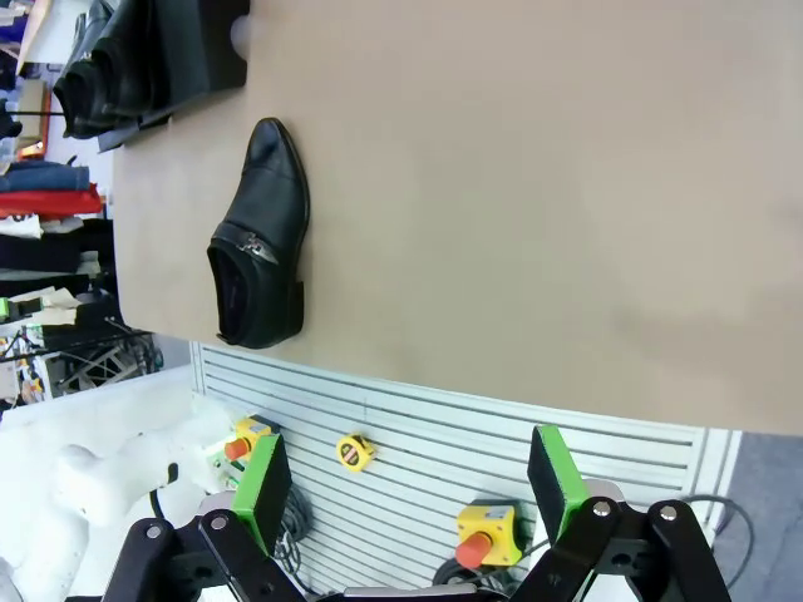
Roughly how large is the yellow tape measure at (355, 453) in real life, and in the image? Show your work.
True size ≈ 5.8 cm
Edges: (341, 439), (366, 464)
Apparent size = √((366 − 341)² + (464 − 439)²) = 35 px
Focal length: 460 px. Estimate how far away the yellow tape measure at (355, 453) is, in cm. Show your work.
Depth = focal length × true size / apparent size = 460 × 5.8 / 35 = 76.2 cm
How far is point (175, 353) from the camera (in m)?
2.822
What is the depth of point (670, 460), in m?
0.451
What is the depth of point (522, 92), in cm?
36.0
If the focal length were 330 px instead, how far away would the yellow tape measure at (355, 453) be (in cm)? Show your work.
Depth = focal length × true size / apparent size = 330 × 5.8 / 35 = 54.7 cm
